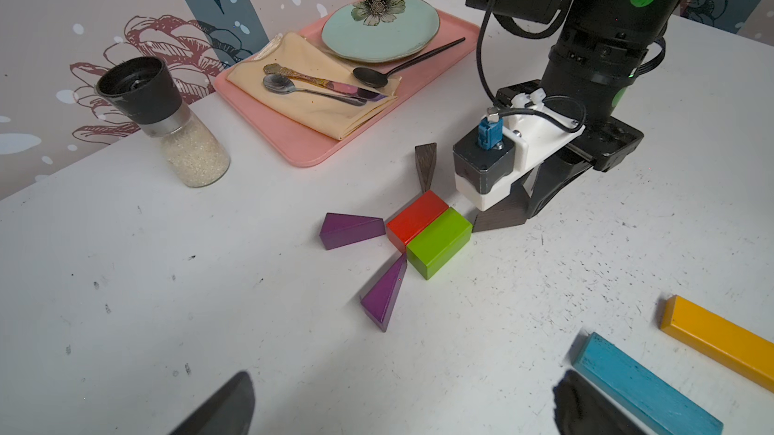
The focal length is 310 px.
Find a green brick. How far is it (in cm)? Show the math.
Pixel: (443, 236)
Edges: (413, 266), (464, 217)
Size in the image = sqrt((464 - 413)**2 + (266 - 217)**2) = 71 px
True size ~ 6.5 cm
Depth = focal length * true size / size in the image = 310 * 6.5 / 71 = 28.4 cm
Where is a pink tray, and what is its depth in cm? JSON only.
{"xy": [300, 143], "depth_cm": 41.5}
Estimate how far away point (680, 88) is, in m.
0.429
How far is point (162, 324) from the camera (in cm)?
29.9
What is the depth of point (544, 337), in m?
0.268
